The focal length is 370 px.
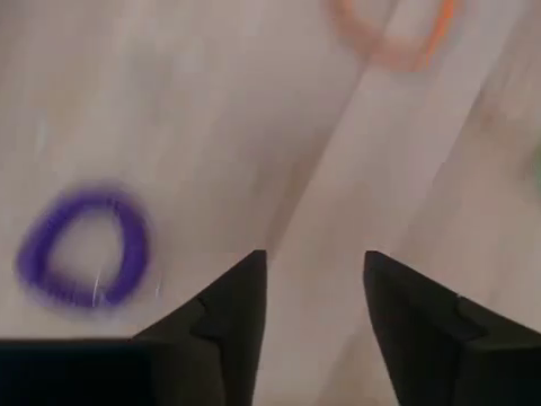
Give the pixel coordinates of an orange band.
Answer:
(395, 28)

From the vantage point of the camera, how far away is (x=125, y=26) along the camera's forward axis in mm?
139

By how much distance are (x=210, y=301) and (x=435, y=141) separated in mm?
114

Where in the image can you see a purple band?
(82, 248)

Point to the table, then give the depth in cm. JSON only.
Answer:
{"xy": [203, 135], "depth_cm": 14.4}

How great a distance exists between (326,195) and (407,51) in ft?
0.212

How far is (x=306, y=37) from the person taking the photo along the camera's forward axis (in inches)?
5.50

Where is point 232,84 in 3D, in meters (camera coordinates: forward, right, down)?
(0.142, -0.014, -0.046)

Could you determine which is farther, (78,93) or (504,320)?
(78,93)

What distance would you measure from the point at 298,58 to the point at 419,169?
6.5 cm

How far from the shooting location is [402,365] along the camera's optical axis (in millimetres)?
79

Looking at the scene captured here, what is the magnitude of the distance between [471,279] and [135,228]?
0.140m

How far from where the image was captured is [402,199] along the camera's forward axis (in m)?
0.147

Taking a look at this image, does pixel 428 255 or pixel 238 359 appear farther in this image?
pixel 428 255

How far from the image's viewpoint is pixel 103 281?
0.489ft

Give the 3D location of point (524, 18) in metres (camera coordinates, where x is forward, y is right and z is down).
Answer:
(0.139, 0.100, -0.073)

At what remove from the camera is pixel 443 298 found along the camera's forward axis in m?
0.072

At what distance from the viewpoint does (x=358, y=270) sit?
0.150 meters

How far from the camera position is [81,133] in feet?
0.470

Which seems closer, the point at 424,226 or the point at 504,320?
the point at 504,320
